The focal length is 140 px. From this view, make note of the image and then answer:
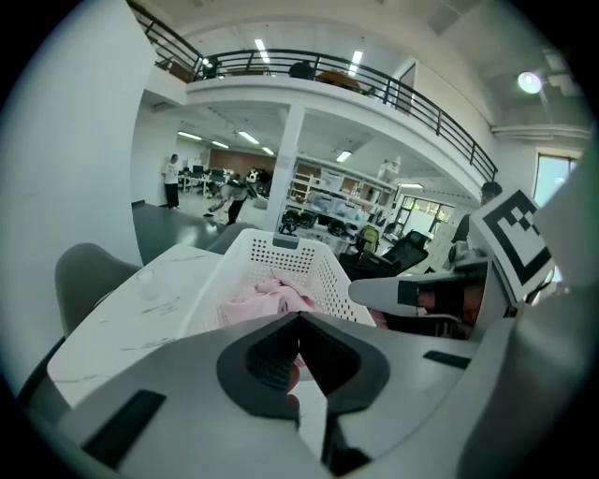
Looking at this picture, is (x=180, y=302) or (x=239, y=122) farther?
(x=239, y=122)

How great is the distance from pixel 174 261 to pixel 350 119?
2771 millimetres

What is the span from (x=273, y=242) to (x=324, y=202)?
2.146 metres

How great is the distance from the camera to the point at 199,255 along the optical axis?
54.8 centimetres

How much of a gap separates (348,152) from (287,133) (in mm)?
2081

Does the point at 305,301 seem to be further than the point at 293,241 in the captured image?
No

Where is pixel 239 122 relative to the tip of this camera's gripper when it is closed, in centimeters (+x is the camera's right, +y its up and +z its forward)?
(-174.1, 355.5, 315.9)

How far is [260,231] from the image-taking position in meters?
0.403

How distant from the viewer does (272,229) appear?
260.6cm

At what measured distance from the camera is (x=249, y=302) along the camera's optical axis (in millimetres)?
223

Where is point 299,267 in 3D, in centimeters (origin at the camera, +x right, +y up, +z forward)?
(0.3, -8.7, 46.1)

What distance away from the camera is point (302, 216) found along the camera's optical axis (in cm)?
270.8

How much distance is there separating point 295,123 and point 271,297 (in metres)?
2.564

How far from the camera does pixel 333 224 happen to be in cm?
269.8

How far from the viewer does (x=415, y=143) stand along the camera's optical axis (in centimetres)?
179.3

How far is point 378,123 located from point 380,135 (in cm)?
22.0

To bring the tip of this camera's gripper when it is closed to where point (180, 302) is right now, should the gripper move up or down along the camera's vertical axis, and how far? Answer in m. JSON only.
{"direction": "down", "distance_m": 0.129}

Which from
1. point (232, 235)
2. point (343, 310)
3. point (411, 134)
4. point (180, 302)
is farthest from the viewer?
point (411, 134)

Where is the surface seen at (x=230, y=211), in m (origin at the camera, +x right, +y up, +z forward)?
(-1.468, 0.631, 2.888)

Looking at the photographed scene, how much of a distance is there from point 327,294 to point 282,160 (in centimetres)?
231.3

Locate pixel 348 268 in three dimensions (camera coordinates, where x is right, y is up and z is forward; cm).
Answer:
(54.7, -29.6, 147.3)

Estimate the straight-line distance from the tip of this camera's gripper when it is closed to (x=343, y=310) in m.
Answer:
0.205

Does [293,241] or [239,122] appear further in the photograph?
[239,122]

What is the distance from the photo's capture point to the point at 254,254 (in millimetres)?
429

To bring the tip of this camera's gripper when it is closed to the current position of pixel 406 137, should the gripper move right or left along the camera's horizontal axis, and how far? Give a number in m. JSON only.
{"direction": "right", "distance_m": 1.880}

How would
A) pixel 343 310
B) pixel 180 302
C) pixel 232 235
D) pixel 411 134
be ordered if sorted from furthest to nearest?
pixel 411 134
pixel 232 235
pixel 180 302
pixel 343 310

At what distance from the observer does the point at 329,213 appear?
2.467m
